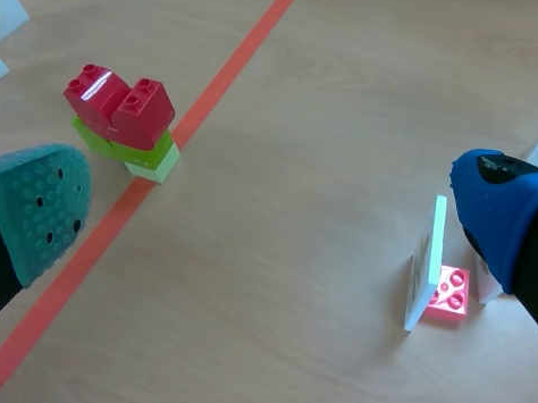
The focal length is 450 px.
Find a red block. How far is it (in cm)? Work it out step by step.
Pixel: (448, 303)
Edges: (443, 319), (452, 267)
Span in pixels = sqrt((452 - 443)^2 + (319 - 267)^2) = 53 px
Actual span: about 3.7 cm
Depth = focal length * actual span / span in pixels = 450 * 3.7 / 53 = 31.4 cm
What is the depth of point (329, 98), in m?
0.43
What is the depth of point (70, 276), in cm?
33.9
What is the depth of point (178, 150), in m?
0.40
